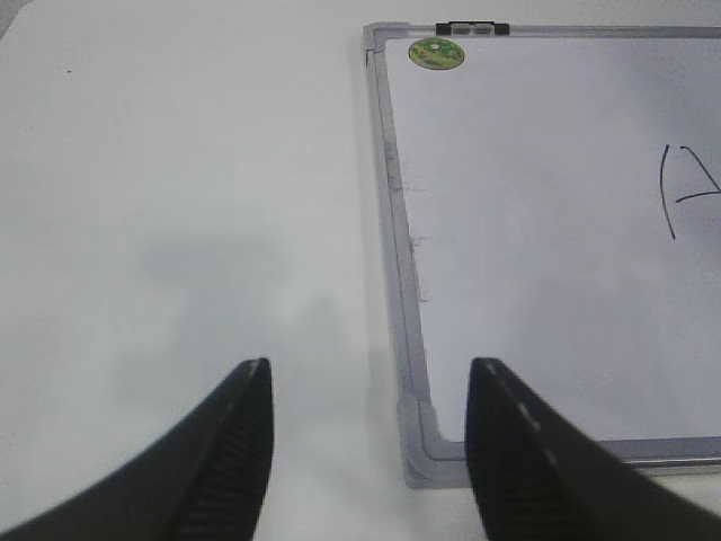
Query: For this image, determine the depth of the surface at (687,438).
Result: Close to 31.3 centimetres.
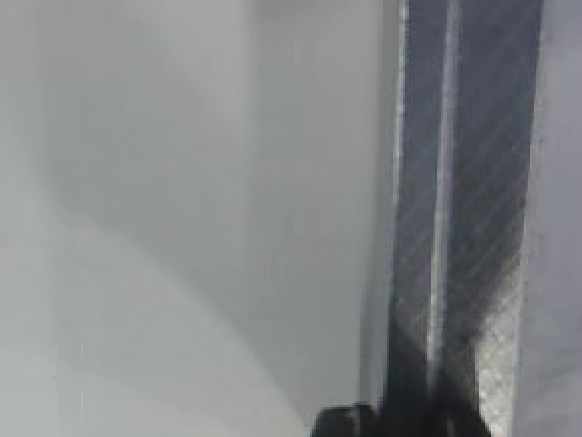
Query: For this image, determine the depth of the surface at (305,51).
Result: Close to 11.9 centimetres.
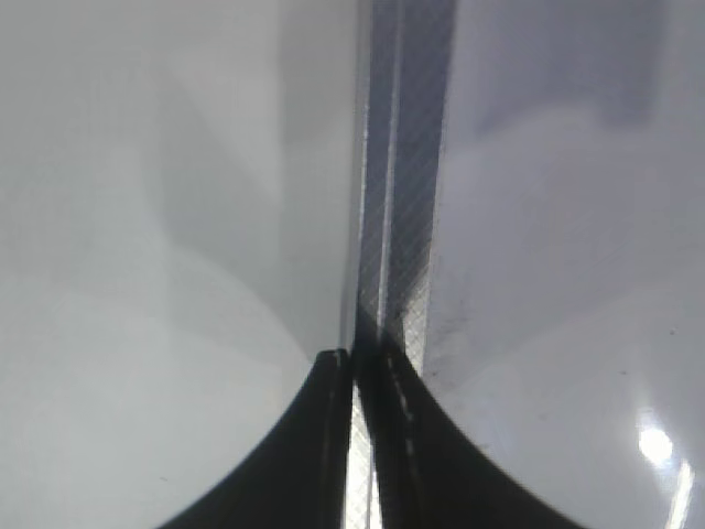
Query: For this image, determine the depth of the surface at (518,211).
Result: Close to 12.4 centimetres.
